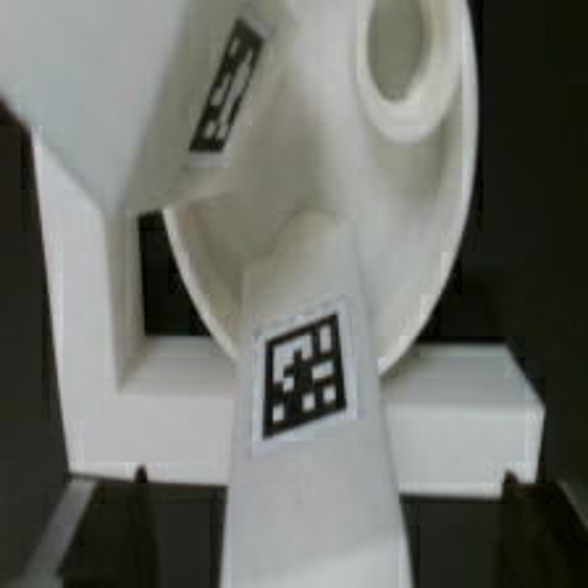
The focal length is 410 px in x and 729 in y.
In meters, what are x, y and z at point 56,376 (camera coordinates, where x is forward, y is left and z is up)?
(0.176, 0.102, -0.021)

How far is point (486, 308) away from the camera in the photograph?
17.3 cm

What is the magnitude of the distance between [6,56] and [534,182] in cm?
17.0

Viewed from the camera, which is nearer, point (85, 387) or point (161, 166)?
point (161, 166)

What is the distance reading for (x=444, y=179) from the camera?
0.469 ft

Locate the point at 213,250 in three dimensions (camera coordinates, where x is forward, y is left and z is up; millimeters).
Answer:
(156, 32, 8)

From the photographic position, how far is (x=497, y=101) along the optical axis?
157mm

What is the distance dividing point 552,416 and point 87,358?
0.621 feet

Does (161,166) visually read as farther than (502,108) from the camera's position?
No

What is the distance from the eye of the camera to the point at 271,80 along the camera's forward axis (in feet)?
0.405

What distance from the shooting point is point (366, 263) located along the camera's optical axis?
0.521ft

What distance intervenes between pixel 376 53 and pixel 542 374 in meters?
0.107

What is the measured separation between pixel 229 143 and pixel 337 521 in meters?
0.063

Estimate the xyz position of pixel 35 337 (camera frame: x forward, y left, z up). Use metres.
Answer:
(0.173, 0.109, -0.011)

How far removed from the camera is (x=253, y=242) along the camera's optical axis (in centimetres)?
15.9

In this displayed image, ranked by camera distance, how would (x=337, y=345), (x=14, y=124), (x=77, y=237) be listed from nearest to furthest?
(x=337, y=345), (x=77, y=237), (x=14, y=124)

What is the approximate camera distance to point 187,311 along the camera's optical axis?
0.563ft

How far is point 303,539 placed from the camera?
3.10 inches

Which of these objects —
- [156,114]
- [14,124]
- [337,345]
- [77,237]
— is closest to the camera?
[156,114]

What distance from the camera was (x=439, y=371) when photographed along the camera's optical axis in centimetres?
16.1

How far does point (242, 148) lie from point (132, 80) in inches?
2.26

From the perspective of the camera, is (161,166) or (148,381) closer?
(161,166)
